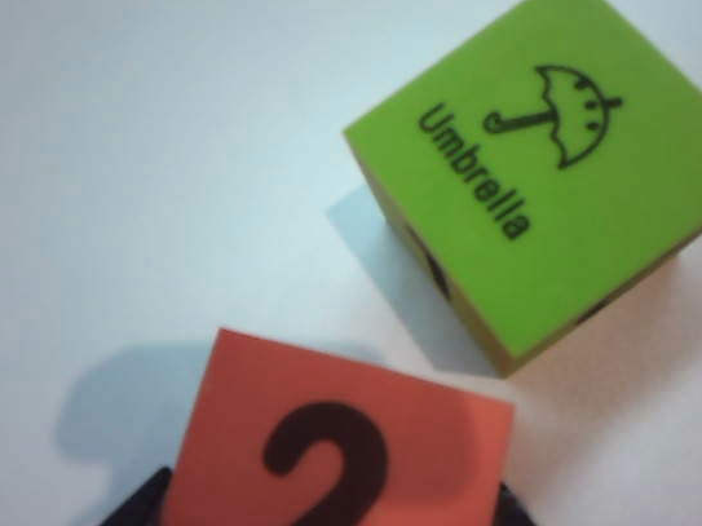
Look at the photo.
How far from the camera would you say point column 38, row 53 is (centimeters)? Leave out the unit. Answer: 18.7
What is the distance between the camera and point column 113, row 455 (centimeters)? Leave out the unit. Answer: 15.0
What's the camera-distance offset of point column 47, row 387 beyond point column 608, row 122 (centimeters)? Leave out the unit. Answer: 6.4
Is point column 211, row 407 nearer the camera than point column 603, row 313 is? True or false? Answer: true
